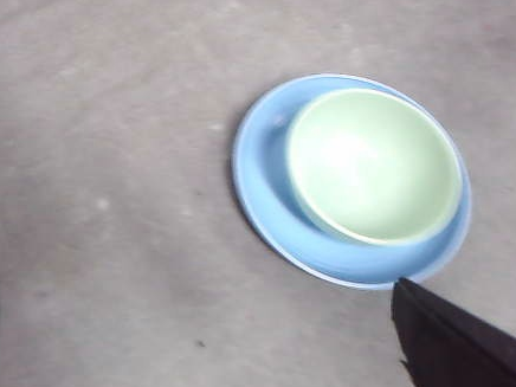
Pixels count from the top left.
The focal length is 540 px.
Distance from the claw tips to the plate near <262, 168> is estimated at 350 mm.
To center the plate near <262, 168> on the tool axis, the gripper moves 56 mm right and 94 mm down.
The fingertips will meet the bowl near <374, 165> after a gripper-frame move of 159 mm right, 97 mm down and 352 mm forward.
